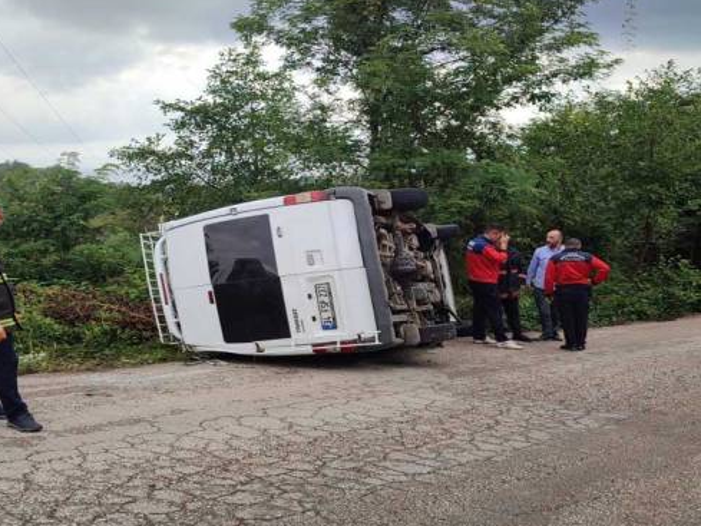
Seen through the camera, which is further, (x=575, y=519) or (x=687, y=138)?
(x=687, y=138)

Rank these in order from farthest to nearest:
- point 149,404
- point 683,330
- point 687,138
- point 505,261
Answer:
point 687,138 → point 683,330 → point 505,261 → point 149,404

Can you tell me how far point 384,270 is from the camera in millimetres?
9625

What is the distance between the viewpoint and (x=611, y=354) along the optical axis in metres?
10.8

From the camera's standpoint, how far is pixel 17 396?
228 inches

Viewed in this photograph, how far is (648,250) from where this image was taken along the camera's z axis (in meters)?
22.6

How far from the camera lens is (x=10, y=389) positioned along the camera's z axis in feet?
18.8

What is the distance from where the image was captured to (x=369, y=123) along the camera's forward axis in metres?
14.1

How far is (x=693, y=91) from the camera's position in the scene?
2643 cm

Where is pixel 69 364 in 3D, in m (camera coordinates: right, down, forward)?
(-3.21, 1.16, 9.14)

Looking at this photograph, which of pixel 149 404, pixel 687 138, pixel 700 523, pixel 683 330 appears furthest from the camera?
pixel 687 138

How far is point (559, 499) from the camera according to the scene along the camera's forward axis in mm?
4738

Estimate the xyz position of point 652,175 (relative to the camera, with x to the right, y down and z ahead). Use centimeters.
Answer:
(763, -221, 2093)

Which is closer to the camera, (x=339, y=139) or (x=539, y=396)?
(x=539, y=396)

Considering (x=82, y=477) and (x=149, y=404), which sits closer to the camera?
(x=82, y=477)

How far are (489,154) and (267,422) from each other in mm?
9282

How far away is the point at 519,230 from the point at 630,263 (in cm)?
632

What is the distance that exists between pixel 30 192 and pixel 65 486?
39.1ft

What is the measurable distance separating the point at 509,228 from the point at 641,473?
1036cm

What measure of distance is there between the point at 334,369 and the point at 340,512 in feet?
16.4

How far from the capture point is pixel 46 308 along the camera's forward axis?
10.7m

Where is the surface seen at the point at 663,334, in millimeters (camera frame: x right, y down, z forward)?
(5146, 1184, 13650)

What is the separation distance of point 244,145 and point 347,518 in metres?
10.5
